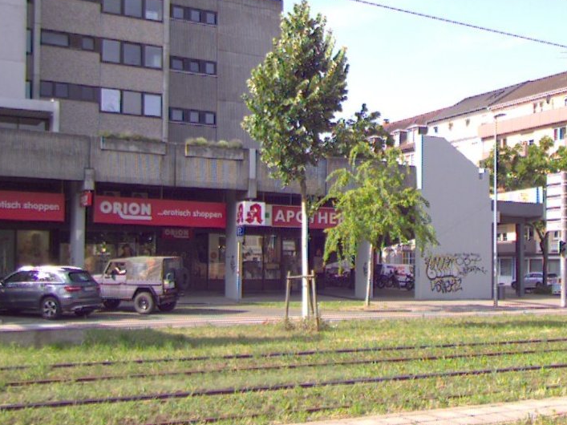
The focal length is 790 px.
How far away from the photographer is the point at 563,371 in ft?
32.2

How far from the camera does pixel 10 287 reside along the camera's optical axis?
2720cm

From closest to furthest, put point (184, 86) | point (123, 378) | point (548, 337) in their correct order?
1. point (123, 378)
2. point (548, 337)
3. point (184, 86)

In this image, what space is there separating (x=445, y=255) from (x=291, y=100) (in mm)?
26543

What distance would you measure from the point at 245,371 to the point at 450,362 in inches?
115

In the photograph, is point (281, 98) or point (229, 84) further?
point (229, 84)

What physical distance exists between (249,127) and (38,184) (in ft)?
79.6

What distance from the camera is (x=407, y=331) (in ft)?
50.4

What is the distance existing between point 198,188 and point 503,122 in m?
41.6

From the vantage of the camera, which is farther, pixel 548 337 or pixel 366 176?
pixel 366 176

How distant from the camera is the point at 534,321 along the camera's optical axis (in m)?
17.6

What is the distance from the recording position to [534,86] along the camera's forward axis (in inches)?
2853

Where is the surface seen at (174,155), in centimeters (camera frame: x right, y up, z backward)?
(-463, 237, -3467)

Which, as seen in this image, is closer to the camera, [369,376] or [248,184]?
[369,376]

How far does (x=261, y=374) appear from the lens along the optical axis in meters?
9.50

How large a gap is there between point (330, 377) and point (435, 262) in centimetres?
3265

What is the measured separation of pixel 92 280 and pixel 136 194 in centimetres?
849

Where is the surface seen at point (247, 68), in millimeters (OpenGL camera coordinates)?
(-748, 2956, -17184)

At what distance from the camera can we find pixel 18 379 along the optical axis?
9.24 metres

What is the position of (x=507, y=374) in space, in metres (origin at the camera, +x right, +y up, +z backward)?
(2.73, -1.89, -9.38)

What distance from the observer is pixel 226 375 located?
919cm

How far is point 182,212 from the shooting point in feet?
119

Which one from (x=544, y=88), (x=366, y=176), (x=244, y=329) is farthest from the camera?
(x=544, y=88)
